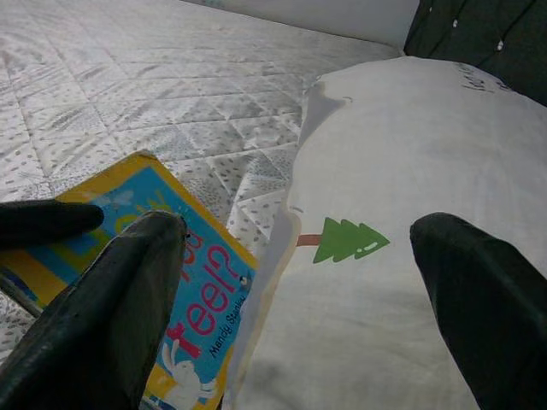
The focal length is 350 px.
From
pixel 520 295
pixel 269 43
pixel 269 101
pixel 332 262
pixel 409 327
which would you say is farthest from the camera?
pixel 269 43

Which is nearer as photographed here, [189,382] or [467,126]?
[189,382]

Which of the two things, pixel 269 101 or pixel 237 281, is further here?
pixel 269 101

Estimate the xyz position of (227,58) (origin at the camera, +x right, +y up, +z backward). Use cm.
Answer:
(-11.5, 36.4, -87.1)

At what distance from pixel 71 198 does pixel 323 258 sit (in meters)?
0.18

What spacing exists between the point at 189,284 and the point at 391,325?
0.563ft

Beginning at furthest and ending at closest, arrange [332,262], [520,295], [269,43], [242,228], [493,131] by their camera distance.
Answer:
[269,43] > [242,228] > [493,131] > [332,262] > [520,295]

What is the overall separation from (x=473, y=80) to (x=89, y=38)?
2.705 ft

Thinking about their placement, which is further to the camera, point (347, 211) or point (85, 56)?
point (85, 56)

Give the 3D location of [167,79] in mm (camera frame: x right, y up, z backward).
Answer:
(-216, 252, -703)

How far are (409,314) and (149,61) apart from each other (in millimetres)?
775

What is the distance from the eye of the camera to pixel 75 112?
1.766 feet

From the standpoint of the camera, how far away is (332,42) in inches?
46.33

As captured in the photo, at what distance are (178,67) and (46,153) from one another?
0.40 metres

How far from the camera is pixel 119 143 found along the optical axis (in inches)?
19.35

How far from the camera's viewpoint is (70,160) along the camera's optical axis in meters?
0.45

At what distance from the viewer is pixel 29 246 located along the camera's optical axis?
20.9 cm

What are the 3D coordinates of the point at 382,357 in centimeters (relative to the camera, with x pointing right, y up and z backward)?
(5.7, -8.0, -18.1)

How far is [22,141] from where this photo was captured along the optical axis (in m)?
0.46

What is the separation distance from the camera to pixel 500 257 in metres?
0.07

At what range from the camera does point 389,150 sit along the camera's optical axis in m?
0.28

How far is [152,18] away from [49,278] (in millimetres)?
1061

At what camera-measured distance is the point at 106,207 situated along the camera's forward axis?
0.866 feet
